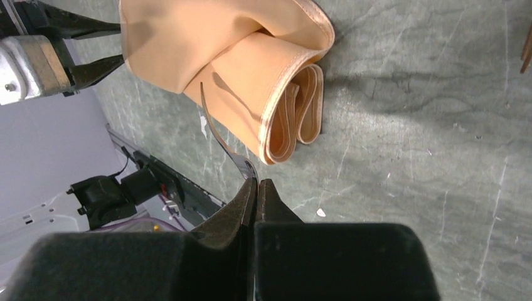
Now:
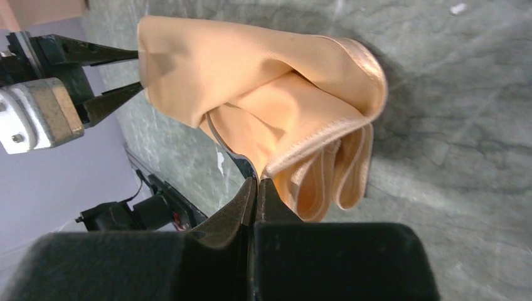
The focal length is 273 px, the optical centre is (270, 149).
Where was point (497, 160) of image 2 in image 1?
[405, 87]
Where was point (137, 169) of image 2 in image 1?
[122, 146]
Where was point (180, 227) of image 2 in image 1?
[168, 197]
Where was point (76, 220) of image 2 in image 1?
[67, 192]
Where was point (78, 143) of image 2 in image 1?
[59, 124]
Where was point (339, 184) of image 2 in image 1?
[300, 121]
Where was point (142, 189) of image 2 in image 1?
[128, 165]
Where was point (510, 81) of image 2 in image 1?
[407, 26]
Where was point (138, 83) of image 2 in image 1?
[120, 55]
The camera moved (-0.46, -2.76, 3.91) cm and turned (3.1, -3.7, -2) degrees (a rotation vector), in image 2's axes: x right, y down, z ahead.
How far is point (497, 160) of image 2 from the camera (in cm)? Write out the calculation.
Same point in image 1: (405, 87)
Lens distortion: small
With the camera's turn undone = (405, 87) rotated by (-3.1, 3.7, 2) degrees = (428, 106)
Parallax in x = 428 - 497 = -69 px
Pixels from centre = 428 - 270 = 158 px
Depth = (focal length · move right - pixels from centre · move ahead) / parallax = (273 · (-0.46) - 158 · 3.91) / (-69) = (-125.58 - 617.78) / (-69) = -743.36 / (-69) = 10.8 cm
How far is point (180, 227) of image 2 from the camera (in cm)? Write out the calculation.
Same point in image 1: (168, 197)
Lens distortion: small
With the camera's turn undone = (168, 197) rotated by (-3.1, 3.7, 2) degrees = (185, 208)
Parallax in y = 208 - 227 = -19 px
Pixels from centre = 208 - 149 = 59 px
Depth = (focal length · move down - pixels from centre · move ahead) / parallax = (273 · (-2.76) - 59 · 3.91) / (-19) = (-753.48 - 230.69) / (-19) = -984.17 / (-19) = 51.8 cm
